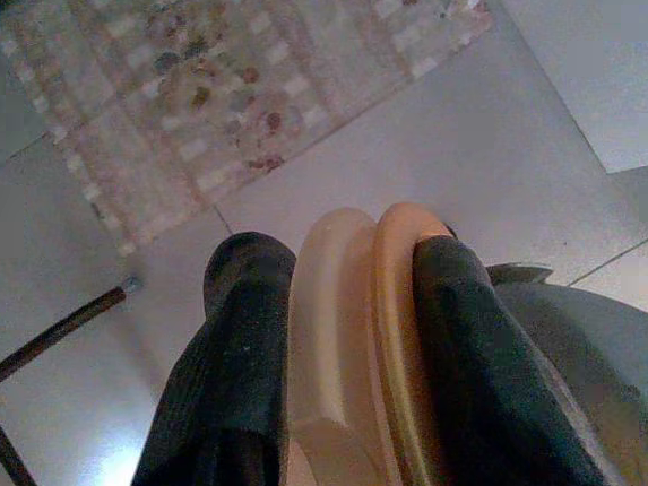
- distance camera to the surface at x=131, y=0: 65.3 centimetres
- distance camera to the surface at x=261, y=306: 7.0 centimetres
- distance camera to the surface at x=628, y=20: 45.1 centimetres
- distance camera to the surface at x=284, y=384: 6.2 centimetres
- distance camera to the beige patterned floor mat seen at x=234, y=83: 64.9 centimetres
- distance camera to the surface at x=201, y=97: 65.3 centimetres
